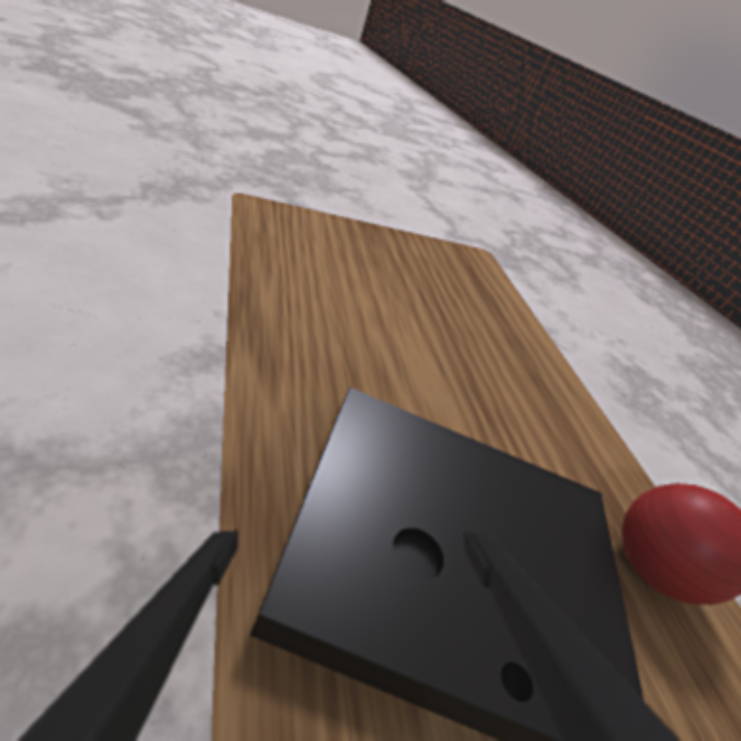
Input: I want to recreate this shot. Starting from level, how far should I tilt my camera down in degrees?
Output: around 37°
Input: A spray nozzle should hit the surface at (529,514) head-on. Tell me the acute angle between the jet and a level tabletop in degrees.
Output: around 90°
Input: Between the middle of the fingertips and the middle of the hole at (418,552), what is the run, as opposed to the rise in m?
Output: around 0.056 meters
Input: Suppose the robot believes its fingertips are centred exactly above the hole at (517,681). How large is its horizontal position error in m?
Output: around 0.080 meters
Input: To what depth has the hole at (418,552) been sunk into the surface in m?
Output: around 0.006 meters
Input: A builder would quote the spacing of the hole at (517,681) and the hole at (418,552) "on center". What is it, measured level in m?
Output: around 0.055 meters
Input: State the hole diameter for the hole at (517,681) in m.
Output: around 0.013 meters
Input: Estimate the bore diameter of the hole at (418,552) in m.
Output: around 0.023 meters
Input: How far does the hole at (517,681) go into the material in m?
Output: around 0.008 meters
